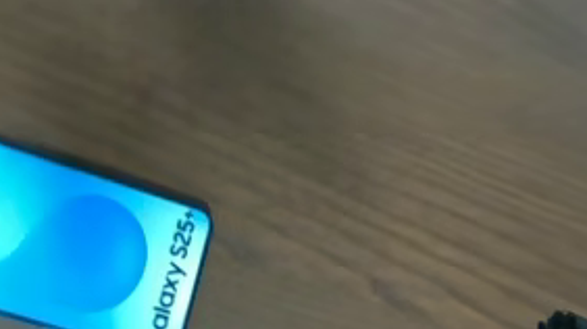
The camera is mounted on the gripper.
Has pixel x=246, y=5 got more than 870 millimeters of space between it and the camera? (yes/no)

no

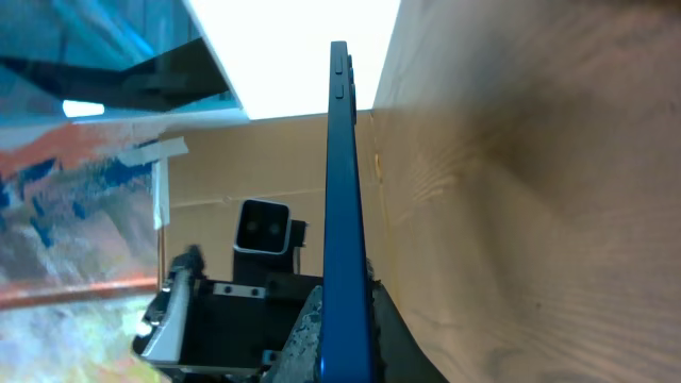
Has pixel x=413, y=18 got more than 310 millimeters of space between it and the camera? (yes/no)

yes

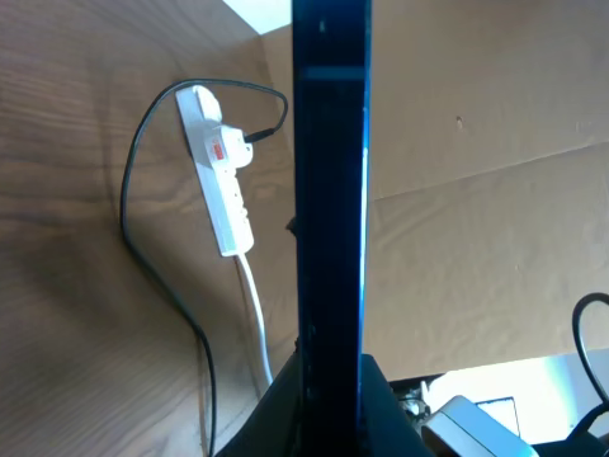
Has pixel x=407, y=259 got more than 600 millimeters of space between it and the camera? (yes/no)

yes

